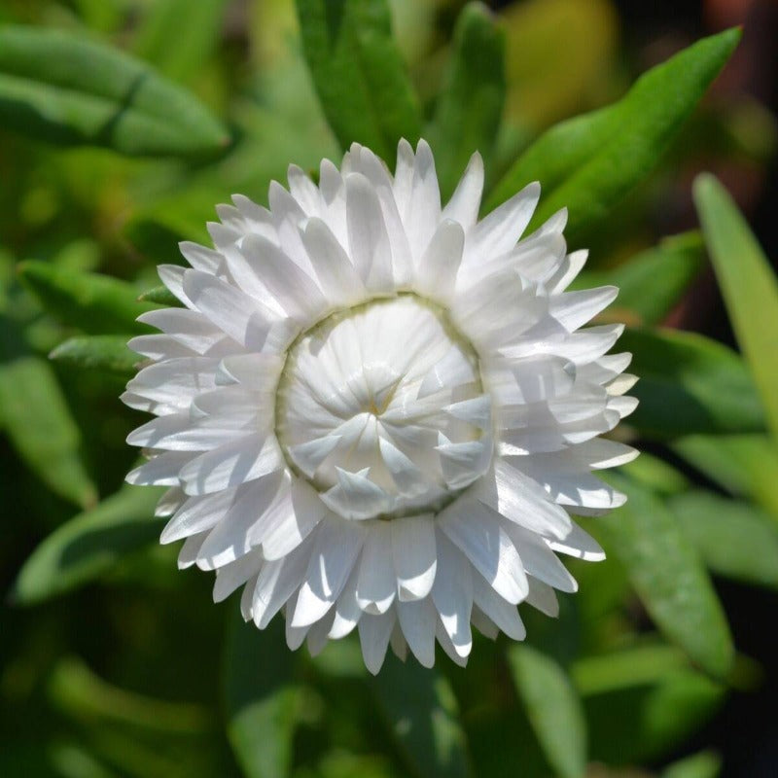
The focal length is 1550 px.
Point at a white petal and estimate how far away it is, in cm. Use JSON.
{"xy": [453, 594], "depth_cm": 14.8}
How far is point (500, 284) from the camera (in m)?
0.145
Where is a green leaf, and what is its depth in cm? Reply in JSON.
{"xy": [615, 138], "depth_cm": 17.2}
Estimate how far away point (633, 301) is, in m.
0.201
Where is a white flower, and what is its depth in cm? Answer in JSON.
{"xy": [383, 409], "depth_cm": 14.8}
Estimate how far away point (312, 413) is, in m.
0.148
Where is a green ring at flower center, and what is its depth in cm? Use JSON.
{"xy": [384, 409], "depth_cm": 14.8}
